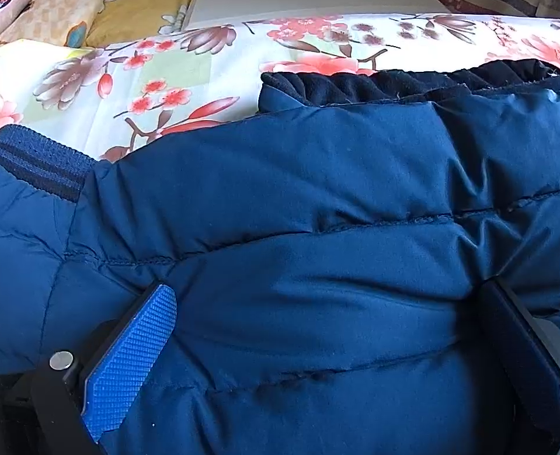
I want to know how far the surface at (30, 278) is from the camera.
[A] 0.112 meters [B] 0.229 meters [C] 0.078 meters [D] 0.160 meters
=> A
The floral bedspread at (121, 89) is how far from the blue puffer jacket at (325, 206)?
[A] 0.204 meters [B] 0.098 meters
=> A
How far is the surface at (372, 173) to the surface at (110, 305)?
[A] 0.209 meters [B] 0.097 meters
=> B
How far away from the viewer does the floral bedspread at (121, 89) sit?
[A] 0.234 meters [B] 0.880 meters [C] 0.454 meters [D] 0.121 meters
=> A
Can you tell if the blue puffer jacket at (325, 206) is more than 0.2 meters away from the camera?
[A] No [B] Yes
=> A
